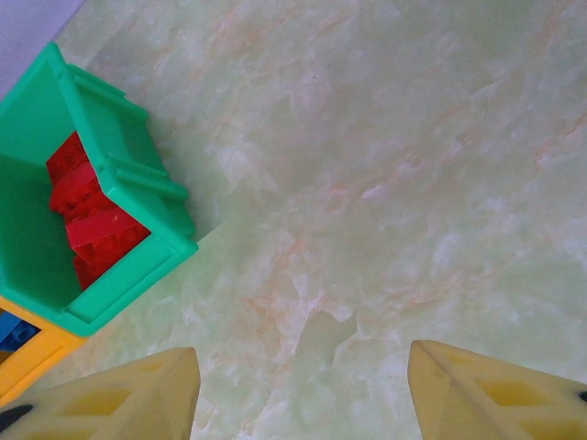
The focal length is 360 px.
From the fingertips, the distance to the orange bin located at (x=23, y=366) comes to 0.296 metres.
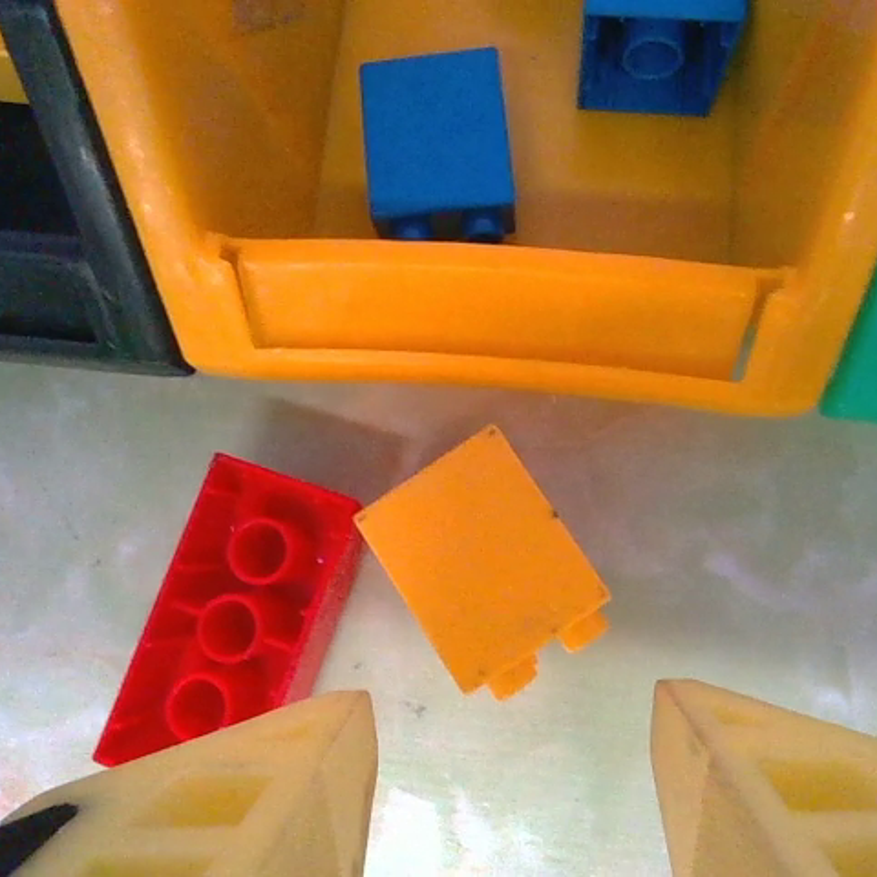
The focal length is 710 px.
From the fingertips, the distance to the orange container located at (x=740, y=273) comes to 0.079 metres.
